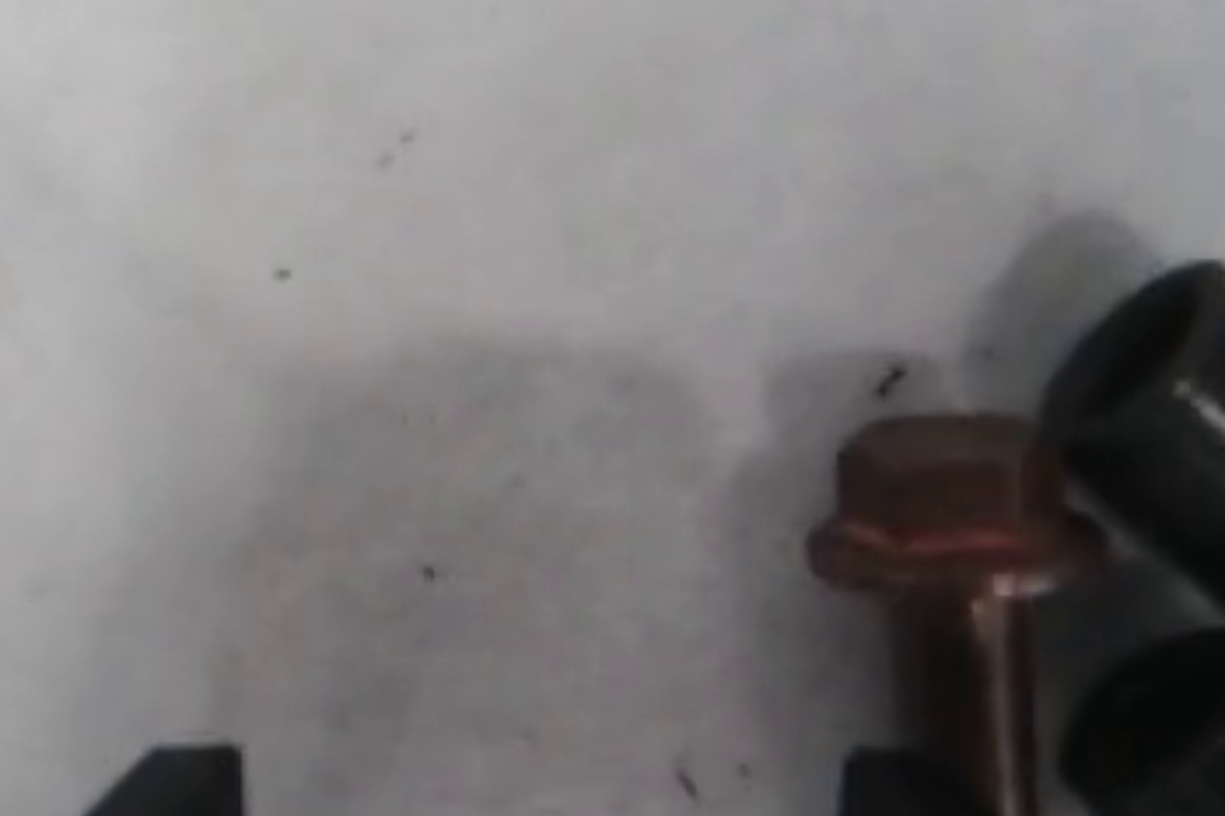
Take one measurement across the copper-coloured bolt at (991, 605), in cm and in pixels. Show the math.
Real size ≈ 1.8 cm
Edge pixels: (900, 664), (1100, 535)
Size in the image = sqrt((1100 - 900)^2 + (664 - 535)^2) = 238 px
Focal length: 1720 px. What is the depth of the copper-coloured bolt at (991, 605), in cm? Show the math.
Distance = focal length * real size / size in the image = 1720 * 1.8 / 238 = 13.0 cm
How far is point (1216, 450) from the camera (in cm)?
11.9
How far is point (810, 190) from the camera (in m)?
0.138
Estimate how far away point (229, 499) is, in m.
0.136
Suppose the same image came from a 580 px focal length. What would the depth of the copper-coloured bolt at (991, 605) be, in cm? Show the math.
Distance = focal length * real size / size in the image = 580 * 1.8 / 238 = 4.4 cm
